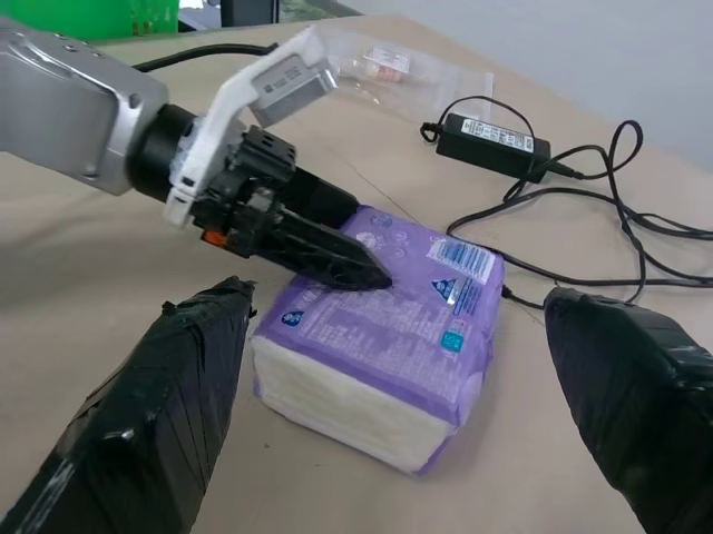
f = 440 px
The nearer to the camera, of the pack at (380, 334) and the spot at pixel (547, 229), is the pack at (380, 334).
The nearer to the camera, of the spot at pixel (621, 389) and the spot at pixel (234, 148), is the spot at pixel (621, 389).
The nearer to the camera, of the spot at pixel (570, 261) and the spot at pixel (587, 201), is the spot at pixel (570, 261).
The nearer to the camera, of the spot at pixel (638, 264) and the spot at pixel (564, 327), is the spot at pixel (564, 327).
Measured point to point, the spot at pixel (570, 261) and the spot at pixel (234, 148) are 10.3 inches apart.
